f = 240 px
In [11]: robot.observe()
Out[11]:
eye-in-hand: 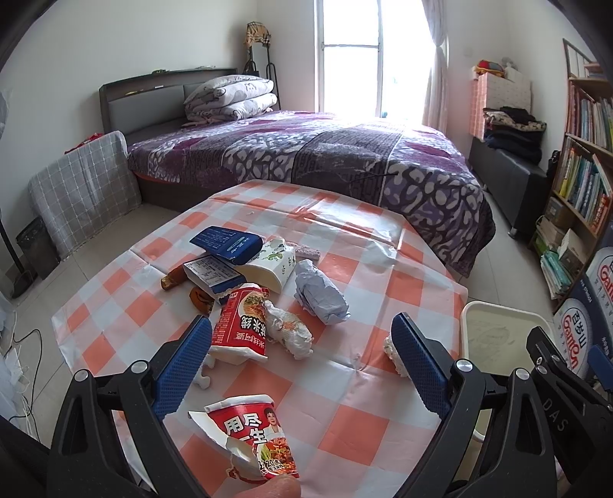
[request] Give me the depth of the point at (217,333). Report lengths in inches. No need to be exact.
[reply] Around 9 in.
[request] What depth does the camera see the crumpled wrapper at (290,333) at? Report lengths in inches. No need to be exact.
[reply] Around 10 in.
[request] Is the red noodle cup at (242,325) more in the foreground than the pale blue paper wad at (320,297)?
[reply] Yes.
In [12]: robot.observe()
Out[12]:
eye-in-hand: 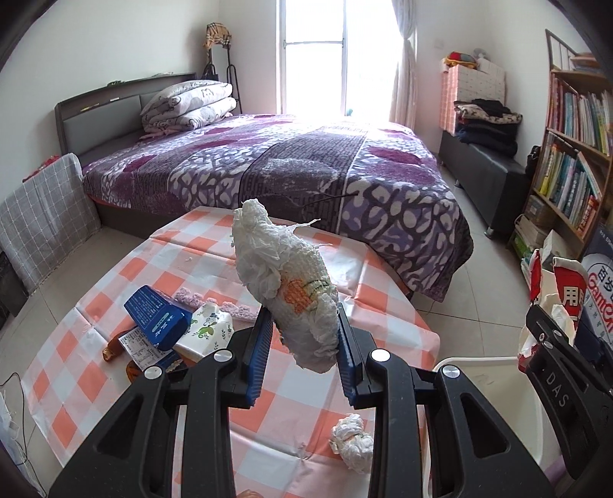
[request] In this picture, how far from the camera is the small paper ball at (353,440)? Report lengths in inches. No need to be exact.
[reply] Around 7 in.
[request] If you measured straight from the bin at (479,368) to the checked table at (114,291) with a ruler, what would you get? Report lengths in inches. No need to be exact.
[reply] Around 25 in.
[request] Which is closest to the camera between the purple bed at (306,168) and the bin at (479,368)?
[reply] The bin.
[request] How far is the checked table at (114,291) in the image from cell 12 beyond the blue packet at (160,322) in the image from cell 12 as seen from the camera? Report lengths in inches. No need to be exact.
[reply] Around 4 in.
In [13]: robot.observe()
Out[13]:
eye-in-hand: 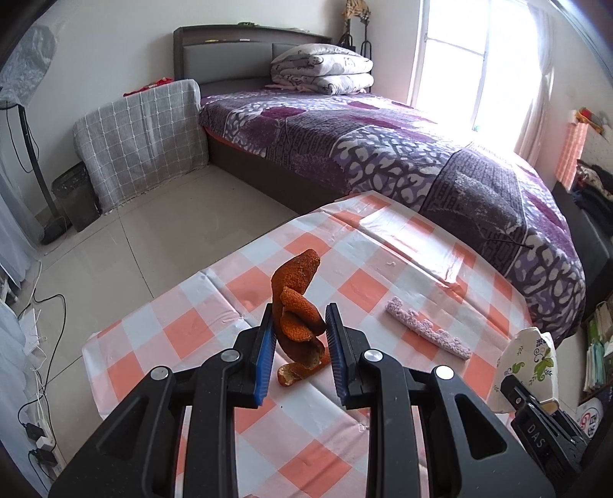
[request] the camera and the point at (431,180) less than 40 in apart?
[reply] Yes.
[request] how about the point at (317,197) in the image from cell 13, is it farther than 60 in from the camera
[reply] No.
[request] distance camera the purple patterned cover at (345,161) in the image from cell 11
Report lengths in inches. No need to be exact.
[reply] Around 23 in.
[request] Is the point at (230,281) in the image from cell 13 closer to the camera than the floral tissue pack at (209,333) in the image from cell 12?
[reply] No.
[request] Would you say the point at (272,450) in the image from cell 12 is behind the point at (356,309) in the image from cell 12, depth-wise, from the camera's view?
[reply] No.
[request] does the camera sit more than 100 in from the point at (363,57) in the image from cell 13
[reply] No.
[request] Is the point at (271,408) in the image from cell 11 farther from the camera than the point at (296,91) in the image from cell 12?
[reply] No.
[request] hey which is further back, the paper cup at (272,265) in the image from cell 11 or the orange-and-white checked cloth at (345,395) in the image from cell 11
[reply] The paper cup.
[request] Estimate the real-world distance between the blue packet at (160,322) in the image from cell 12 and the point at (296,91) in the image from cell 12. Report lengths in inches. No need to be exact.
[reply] Around 107 in.
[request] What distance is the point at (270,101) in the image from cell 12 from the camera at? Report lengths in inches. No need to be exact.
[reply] Around 89 in.
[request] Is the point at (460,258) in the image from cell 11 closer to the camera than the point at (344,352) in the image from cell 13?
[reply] No.
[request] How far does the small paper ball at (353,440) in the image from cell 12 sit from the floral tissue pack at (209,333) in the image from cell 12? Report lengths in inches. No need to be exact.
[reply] Around 8 in.
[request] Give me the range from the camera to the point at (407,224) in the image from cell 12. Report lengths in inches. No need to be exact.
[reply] Around 18 in.
